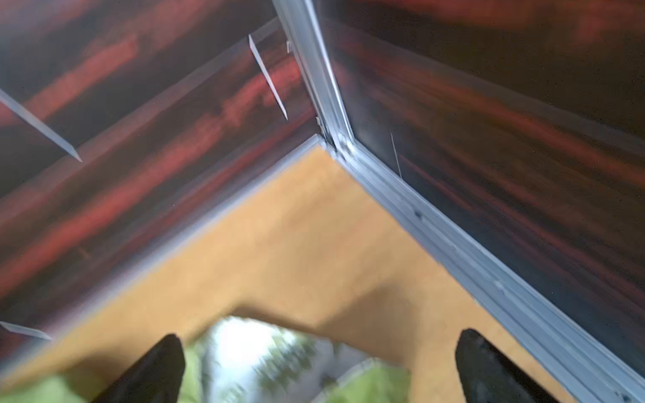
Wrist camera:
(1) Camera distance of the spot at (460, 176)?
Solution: Roughly 258 mm from the viewpoint.
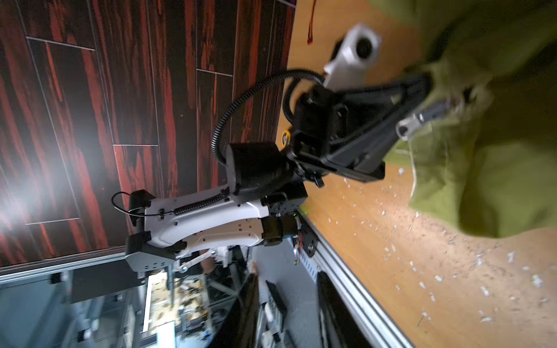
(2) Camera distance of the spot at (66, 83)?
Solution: Roughly 478 mm from the viewpoint.
